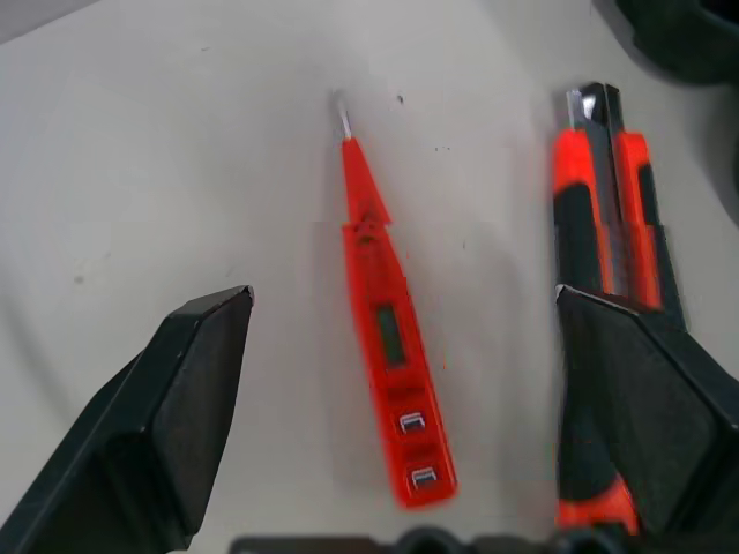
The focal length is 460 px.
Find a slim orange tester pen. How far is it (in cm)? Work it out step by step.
Pixel: (383, 317)
Edge pixels: (342, 144), (429, 503)
Span in pixels = sqrt((429 - 342)**2 + (503 - 144)**2) = 369 px
Physical span ~ 10.9 cm
Depth = focal length * physical span / span in pixels = 460 * 10.9 / 369 = 13.6 cm
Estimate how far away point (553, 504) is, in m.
0.130
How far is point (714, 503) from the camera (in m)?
0.063
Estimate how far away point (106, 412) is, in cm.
6.2
